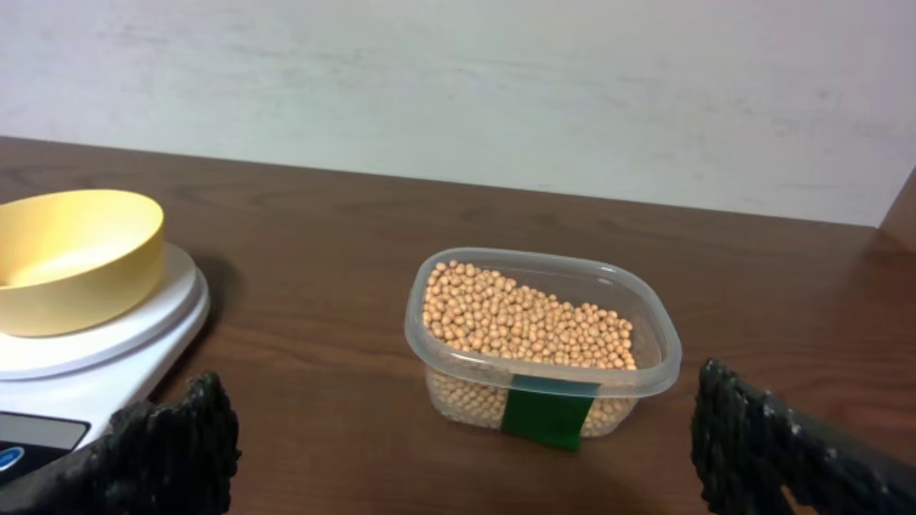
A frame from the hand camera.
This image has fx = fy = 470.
- Against the green tape strip, is the pale yellow bowl near 80,236 positioned right or left in this shot?
- left
- To avoid a collision with the scale near 83,372, should the gripper sidestep left or right?
- right
- For the pale yellow bowl near 80,236 to reach the green tape strip, which vertical direction in the image does it need to move?
- down
- In the photo, compared with the scale near 83,372, is the pale yellow bowl near 80,236 down or up?
- up
- So if the arm pushes the gripper 10 inches forward, do the fingertips end up past the scale near 83,372 or not?
- yes
